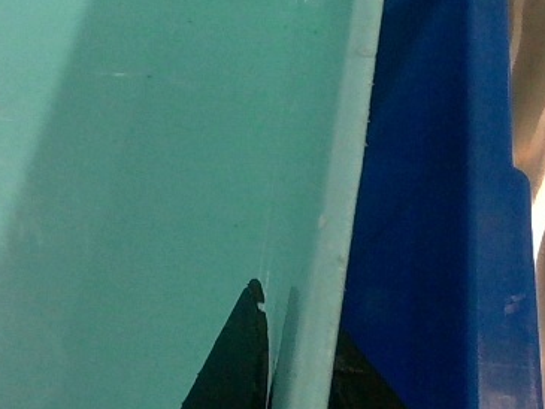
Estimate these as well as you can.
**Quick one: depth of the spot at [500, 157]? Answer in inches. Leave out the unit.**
8.2

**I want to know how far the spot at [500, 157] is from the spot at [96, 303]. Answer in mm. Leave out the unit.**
142

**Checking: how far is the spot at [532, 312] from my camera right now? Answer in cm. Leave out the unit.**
18.6

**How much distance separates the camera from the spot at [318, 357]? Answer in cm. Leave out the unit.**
7.2

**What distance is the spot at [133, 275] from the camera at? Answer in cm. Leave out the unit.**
15.3

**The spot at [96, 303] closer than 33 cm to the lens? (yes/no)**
Yes.

